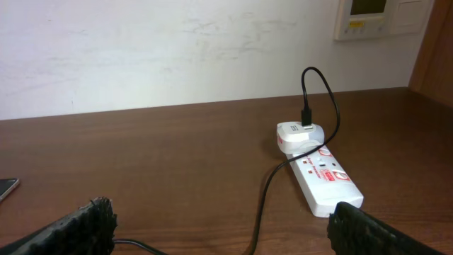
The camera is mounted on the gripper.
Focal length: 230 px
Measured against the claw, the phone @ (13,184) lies left.
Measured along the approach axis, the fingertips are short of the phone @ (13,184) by 22 cm.
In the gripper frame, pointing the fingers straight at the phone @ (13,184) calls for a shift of 35 cm to the left and 17 cm down.
